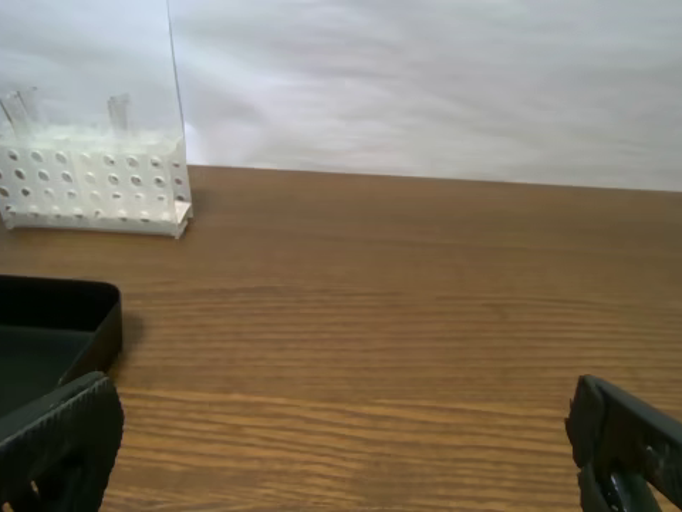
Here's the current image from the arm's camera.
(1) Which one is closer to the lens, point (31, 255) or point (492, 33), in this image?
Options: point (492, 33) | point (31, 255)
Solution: point (31, 255)
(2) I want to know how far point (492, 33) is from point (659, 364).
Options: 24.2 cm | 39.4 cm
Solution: 39.4 cm
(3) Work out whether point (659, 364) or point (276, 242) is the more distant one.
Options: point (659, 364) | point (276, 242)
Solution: point (276, 242)
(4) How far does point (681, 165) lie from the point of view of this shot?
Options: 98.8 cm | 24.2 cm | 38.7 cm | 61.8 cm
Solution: 61.8 cm
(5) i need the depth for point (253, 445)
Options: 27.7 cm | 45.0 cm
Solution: 27.7 cm
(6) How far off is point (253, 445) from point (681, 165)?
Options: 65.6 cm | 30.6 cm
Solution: 65.6 cm
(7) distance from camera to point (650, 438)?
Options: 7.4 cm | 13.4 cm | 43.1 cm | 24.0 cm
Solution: 7.4 cm
